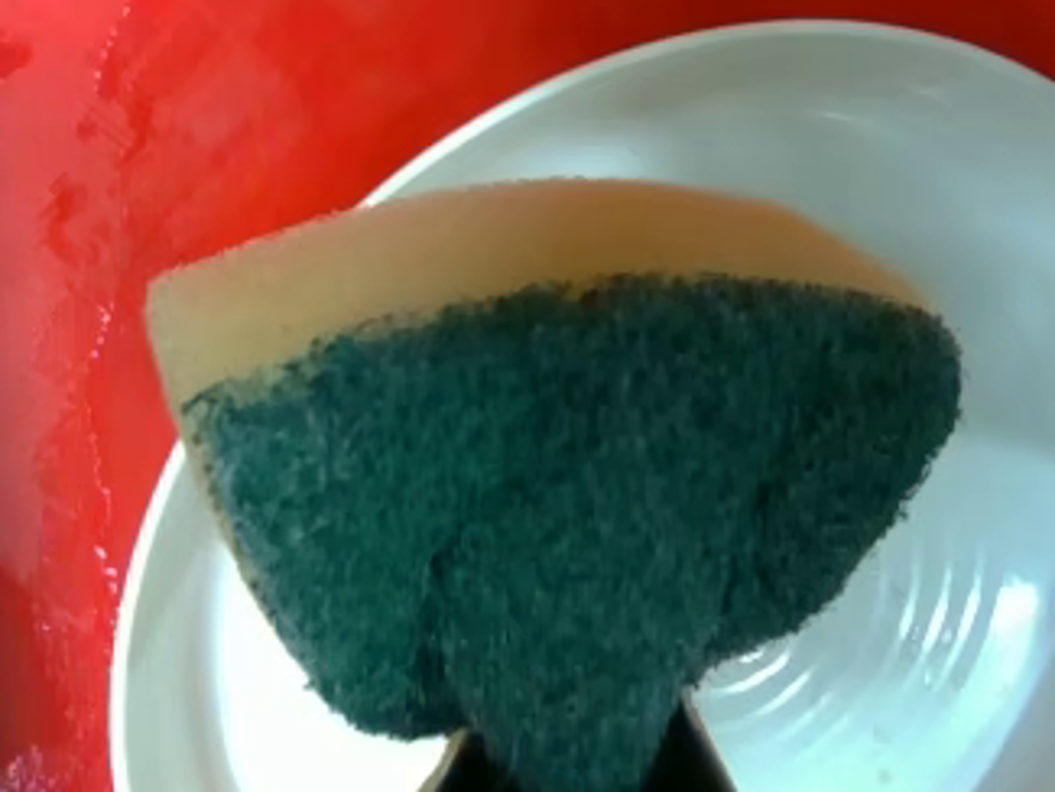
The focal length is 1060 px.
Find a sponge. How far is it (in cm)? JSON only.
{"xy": [569, 400], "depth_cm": 7.2}
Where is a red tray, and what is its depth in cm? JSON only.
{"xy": [121, 4], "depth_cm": 12.7}
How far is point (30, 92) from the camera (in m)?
0.13
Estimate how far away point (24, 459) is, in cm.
13.8
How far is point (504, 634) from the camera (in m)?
0.07
